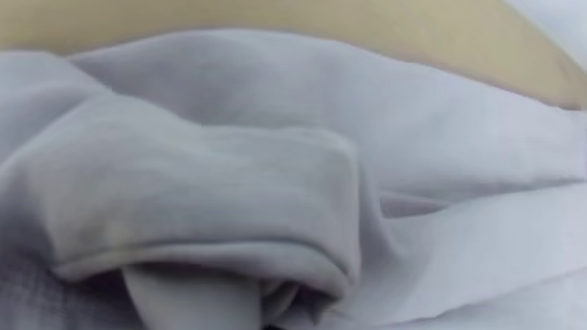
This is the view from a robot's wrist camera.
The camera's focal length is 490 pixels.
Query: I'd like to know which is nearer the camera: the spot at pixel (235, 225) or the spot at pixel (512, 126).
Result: The spot at pixel (235, 225).
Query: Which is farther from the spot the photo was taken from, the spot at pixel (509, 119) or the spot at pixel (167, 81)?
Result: The spot at pixel (509, 119).
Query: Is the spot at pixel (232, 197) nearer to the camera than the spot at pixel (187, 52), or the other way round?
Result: The spot at pixel (232, 197).
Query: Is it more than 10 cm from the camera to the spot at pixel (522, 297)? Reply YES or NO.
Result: YES.
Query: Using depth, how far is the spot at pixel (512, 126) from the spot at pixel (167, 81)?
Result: About 21.0 cm.
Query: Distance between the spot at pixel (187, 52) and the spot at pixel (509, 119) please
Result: About 20.3 cm.
